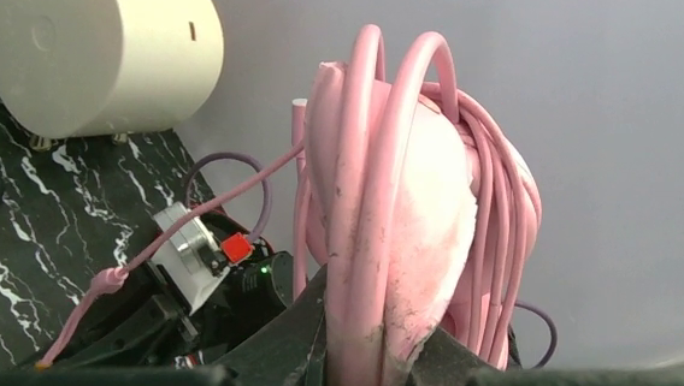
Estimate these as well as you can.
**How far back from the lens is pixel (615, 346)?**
77.4 centimetres

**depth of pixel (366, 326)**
8.8 centimetres

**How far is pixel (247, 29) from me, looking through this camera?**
86.7 centimetres

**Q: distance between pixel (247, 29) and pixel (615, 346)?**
77.3 centimetres

